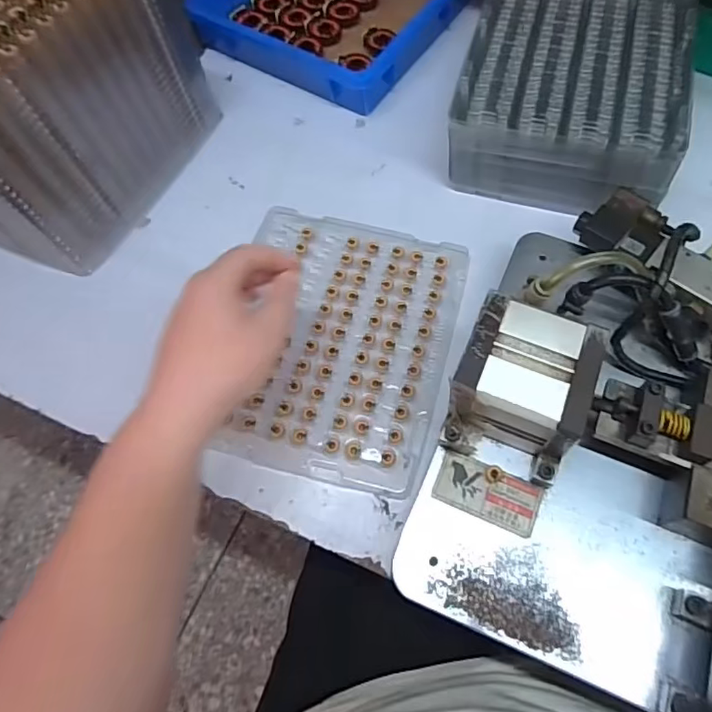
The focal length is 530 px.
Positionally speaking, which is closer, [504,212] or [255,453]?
[255,453]

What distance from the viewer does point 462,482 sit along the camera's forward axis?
1.231ft

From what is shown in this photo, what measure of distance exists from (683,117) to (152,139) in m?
0.50

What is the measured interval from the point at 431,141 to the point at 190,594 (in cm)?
92.5

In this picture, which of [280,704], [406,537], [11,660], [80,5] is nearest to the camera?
[11,660]

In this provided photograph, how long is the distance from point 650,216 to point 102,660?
45.1 cm

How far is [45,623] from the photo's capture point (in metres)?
0.30

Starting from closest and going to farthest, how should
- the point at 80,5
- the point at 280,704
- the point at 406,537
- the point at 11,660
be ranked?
the point at 11,660 → the point at 406,537 → the point at 80,5 → the point at 280,704

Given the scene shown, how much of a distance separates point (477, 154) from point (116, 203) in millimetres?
347

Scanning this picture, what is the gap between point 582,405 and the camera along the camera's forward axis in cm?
31.1

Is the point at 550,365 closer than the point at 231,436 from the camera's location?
Yes

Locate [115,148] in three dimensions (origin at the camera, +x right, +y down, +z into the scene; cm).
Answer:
(-21.7, -19.7, 51.4)

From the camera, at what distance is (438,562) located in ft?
1.18

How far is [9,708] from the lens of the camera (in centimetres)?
29.1

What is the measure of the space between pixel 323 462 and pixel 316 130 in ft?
1.20

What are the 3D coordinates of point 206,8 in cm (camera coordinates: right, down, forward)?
(-16.8, -40.2, 60.1)

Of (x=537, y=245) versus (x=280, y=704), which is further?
(x=280, y=704)

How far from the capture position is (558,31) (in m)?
0.47

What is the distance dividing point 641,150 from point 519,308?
8.23 inches

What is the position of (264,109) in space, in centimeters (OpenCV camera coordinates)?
(-9.9, -28.2, 59.7)

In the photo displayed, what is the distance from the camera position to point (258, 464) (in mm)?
439

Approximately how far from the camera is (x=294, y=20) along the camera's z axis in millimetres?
616

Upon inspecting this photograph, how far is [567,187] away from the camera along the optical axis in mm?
472
